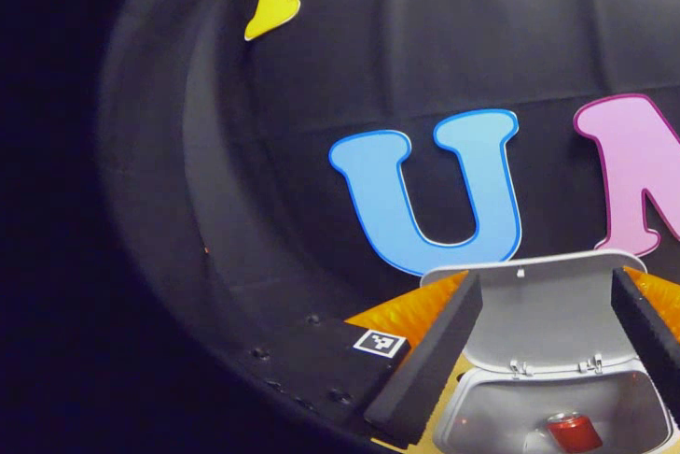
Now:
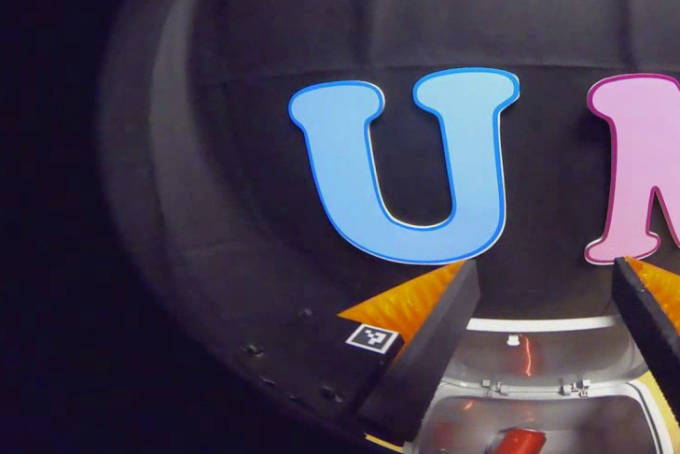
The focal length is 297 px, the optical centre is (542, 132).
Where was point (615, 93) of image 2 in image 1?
[596, 116]
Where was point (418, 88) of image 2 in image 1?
[437, 131]
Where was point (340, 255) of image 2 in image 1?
[381, 277]
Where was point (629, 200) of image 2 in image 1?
[624, 204]
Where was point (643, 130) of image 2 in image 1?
[625, 143]
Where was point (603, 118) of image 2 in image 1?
[589, 137]
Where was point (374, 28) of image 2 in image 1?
[392, 84]
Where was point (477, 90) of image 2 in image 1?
[484, 127]
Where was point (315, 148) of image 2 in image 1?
[356, 188]
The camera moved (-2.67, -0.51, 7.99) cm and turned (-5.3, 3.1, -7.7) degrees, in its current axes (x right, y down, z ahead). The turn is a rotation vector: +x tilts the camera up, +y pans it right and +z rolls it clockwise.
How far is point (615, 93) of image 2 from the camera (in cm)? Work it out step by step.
Match in image 1: (596, 116)
Lens distortion: small
Without the rotation = (596, 116) rotated by (5.3, -3.1, 7.7) degrees = (583, 95)
Disparity in x = 583 − 615 = -32 px
Pixels from centre = 583 − 542 = 41 px
Depth = (focal length × move right − pixels from centre × move ahead) ÷ disparity = (297 × (-2.67) − 41 × 7.99) ÷ (-32) = (-792.99 − 327.59) ÷ (-32) = -1120.58 ÷ (-32) = 35.0 cm
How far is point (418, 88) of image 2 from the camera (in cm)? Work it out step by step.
Match in image 1: (437, 131)
Lens distortion: too large to triangulate
Depth ≈ 33.1 cm
